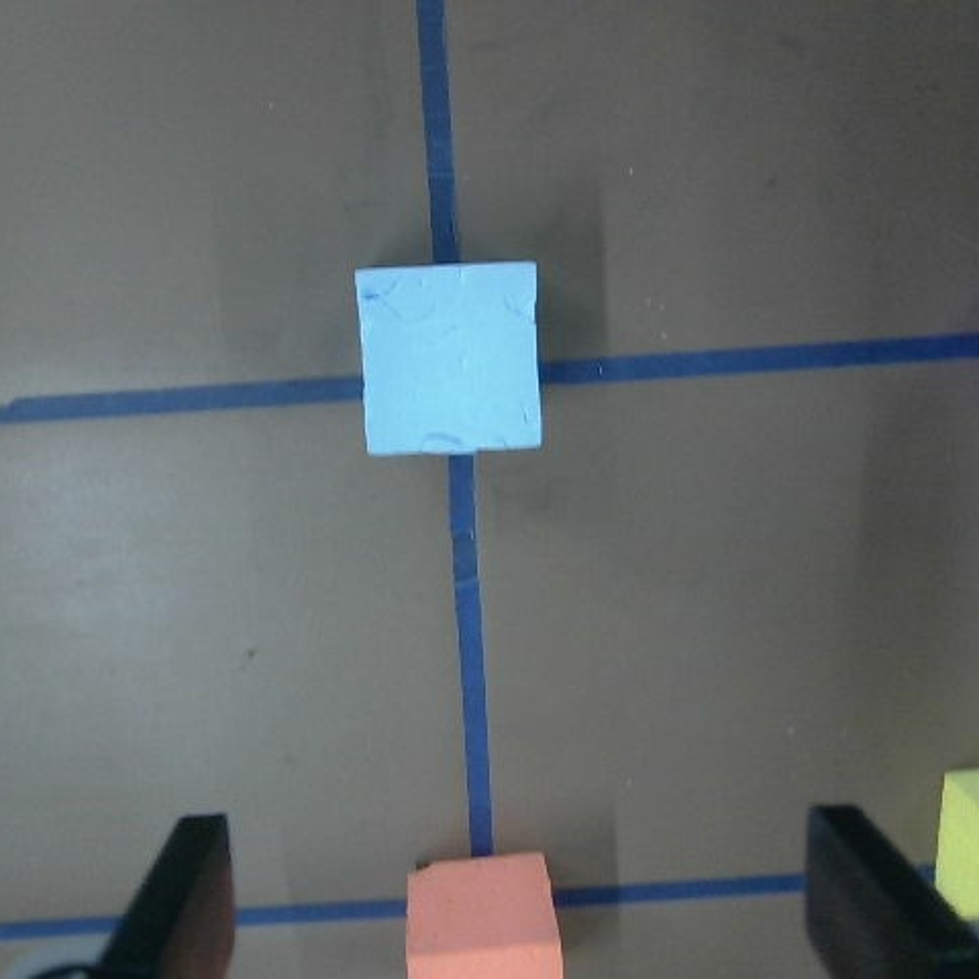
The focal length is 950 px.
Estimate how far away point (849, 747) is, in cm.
41.4
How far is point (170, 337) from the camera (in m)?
0.365
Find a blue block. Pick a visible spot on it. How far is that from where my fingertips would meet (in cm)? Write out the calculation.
Where the fingertips would meet: pixel (512, 831), depth ≈ 16.0 cm
Blue block: pixel (449, 335), depth ≈ 31.0 cm
Ahead = object depth − fingertip depth = 31.0 − 16.0 = 15.0 cm
Right of the fingertips ≈ -0.9 cm
Down from the fingertips ≈ -10.8 cm
Distance = √(ahead² + right² + down²) = √(15.0² + (-0.9)² + (-10.8)²) = 18.5 cm
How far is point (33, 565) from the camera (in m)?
0.388
